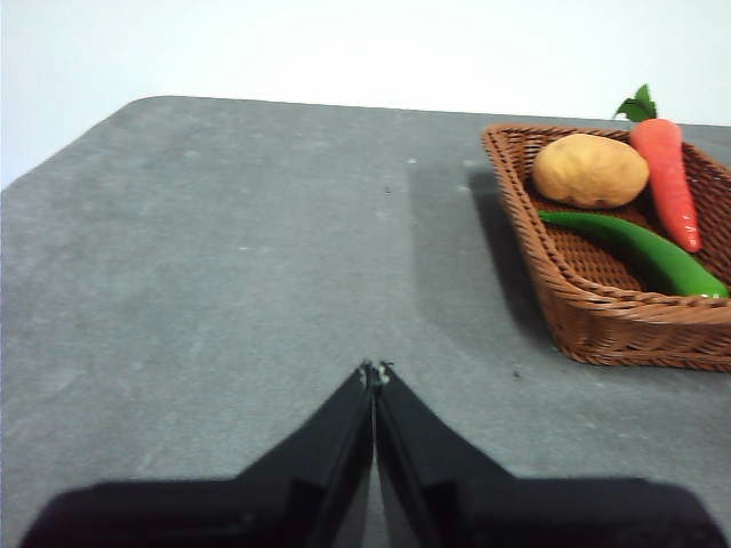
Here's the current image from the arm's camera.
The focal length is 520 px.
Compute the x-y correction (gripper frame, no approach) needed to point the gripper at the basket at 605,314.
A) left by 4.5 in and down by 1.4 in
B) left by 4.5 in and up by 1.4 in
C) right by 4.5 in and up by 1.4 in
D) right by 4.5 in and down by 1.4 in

D) right by 4.5 in and down by 1.4 in

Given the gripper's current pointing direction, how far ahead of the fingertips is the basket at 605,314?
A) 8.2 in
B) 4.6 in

B) 4.6 in

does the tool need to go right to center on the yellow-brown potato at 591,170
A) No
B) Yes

B) Yes

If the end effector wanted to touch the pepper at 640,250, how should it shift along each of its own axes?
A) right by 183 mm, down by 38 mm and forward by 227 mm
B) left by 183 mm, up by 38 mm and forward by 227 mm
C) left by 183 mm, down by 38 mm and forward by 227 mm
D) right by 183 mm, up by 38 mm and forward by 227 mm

A) right by 183 mm, down by 38 mm and forward by 227 mm

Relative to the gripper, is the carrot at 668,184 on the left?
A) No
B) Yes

A) No

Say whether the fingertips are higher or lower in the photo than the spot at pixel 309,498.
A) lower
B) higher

B) higher

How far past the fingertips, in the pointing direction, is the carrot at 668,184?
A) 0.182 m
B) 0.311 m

B) 0.311 m

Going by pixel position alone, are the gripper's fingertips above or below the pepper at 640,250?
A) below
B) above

A) below

